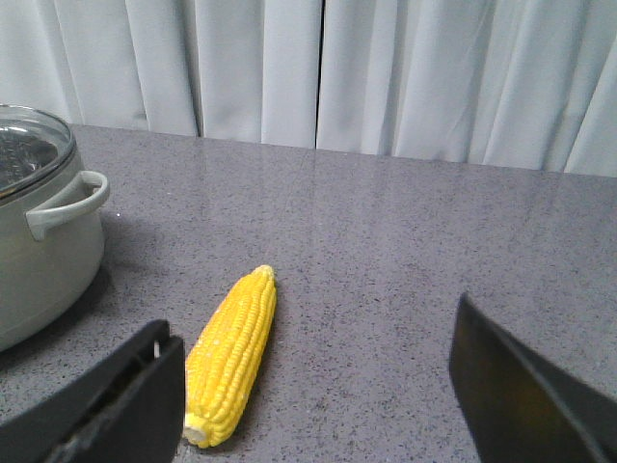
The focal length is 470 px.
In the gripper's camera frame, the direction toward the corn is down.
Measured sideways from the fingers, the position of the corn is 2.4 inches left.
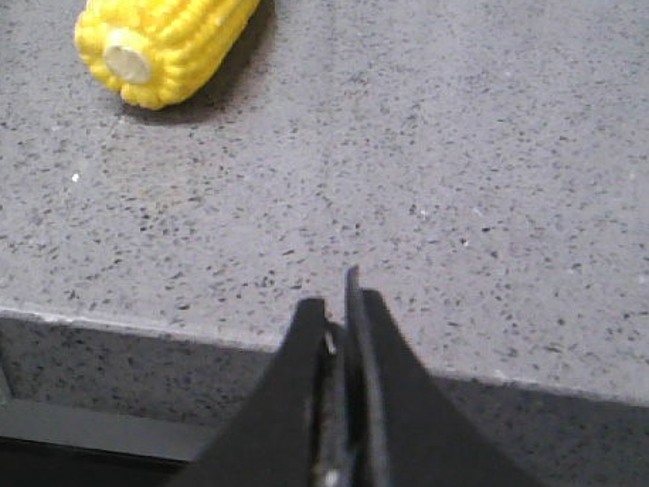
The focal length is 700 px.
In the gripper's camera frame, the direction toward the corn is up.
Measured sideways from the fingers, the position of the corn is 2.5 inches left.
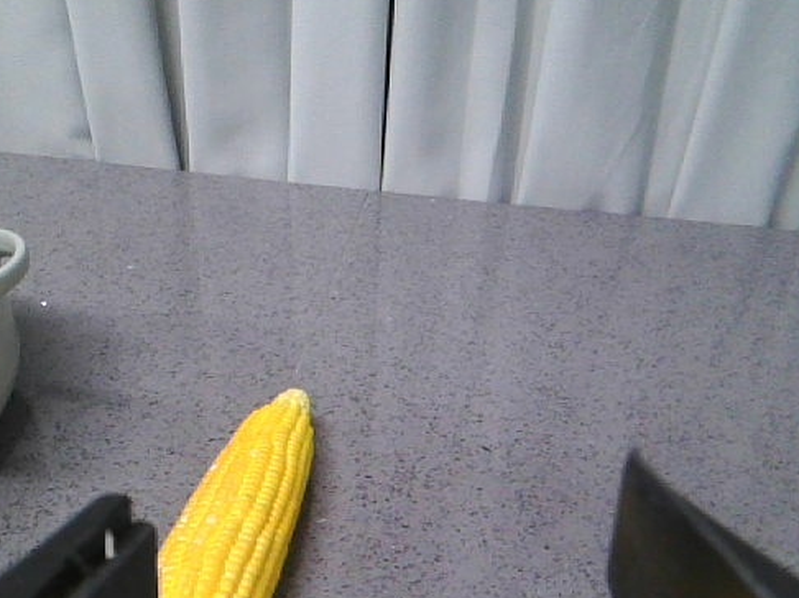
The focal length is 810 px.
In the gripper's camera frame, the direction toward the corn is down.
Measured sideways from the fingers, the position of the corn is 2.4 inches left.
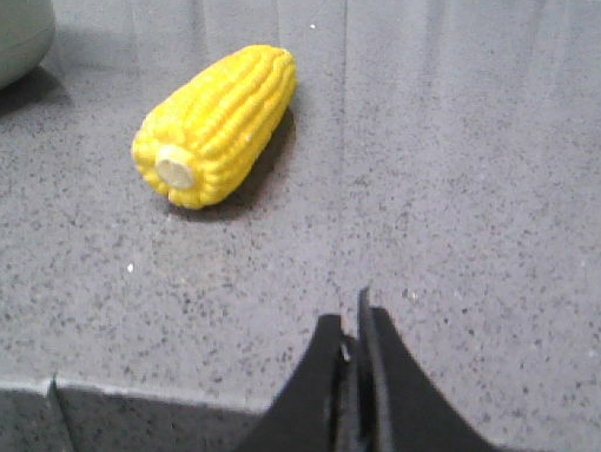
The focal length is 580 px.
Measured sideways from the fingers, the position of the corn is 2.6 inches left.
